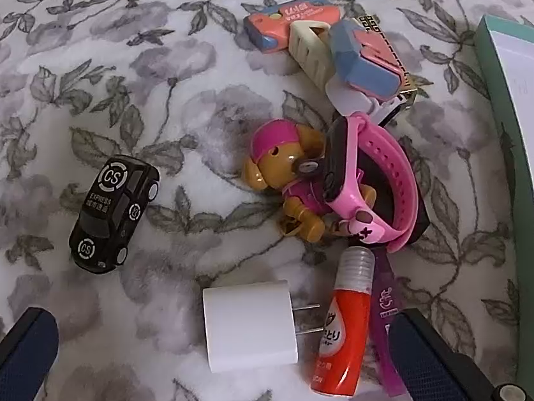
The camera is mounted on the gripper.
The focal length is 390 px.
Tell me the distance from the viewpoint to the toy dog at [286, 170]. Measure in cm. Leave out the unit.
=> 20.2
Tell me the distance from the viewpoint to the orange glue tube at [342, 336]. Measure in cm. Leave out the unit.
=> 17.0
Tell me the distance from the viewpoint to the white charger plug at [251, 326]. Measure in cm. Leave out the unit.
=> 17.4
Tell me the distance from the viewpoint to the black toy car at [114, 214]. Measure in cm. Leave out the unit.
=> 21.1
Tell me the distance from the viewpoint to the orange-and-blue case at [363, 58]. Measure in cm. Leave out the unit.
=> 18.8
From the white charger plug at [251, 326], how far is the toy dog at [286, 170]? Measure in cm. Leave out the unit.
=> 8.1
